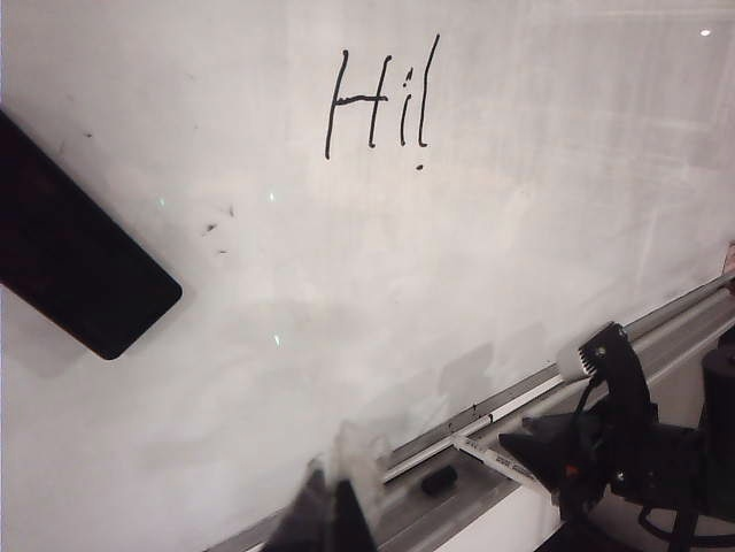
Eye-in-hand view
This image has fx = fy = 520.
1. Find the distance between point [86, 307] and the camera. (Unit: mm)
Approximately 236 millimetres.
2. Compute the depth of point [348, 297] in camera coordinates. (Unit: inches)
Estimated at 14 inches.
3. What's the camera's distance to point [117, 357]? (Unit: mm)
Its depth is about 253 millimetres.
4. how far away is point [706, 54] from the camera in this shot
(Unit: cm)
About 65 centimetres from the camera.
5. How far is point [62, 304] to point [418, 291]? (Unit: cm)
My estimate is 25 centimetres.
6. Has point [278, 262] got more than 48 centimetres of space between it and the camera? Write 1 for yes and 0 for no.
0
